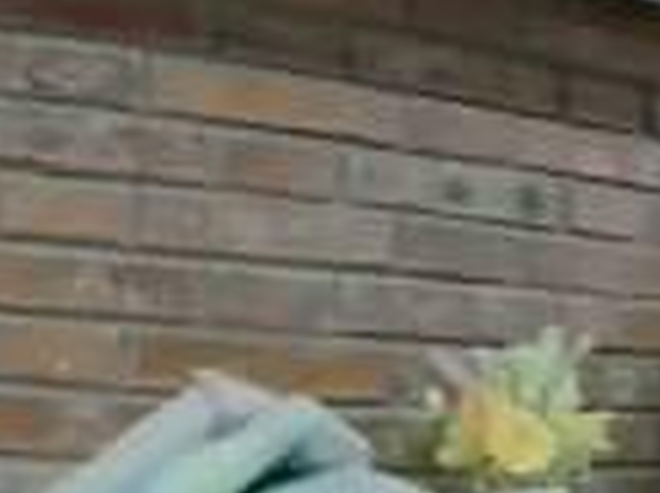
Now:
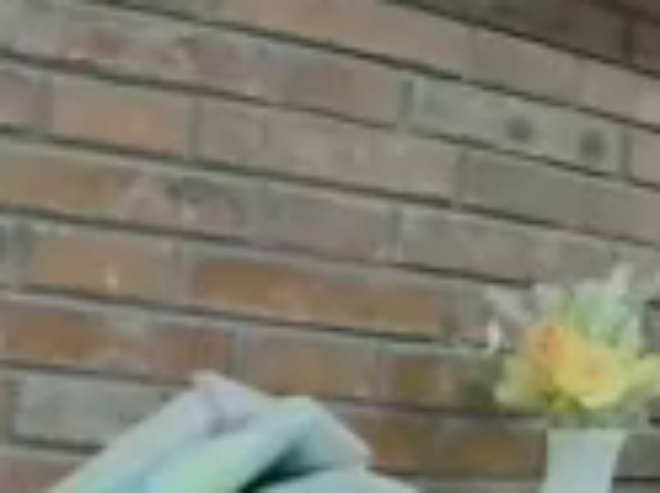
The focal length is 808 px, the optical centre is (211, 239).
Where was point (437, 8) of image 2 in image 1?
[369, 80]
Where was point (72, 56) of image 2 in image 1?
[14, 153]
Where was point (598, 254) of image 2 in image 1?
[542, 307]
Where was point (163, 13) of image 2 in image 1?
[100, 106]
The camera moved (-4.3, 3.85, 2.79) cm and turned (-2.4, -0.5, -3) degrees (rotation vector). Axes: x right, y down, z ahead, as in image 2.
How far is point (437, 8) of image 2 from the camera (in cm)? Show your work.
In image 1: (369, 80)
Lens distortion: too large to triangulate
Depth by eye ≈ 70.8 cm
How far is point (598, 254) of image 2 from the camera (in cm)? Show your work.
In image 1: (542, 307)
Lens distortion: too large to triangulate
Depth by eye ≈ 75.1 cm
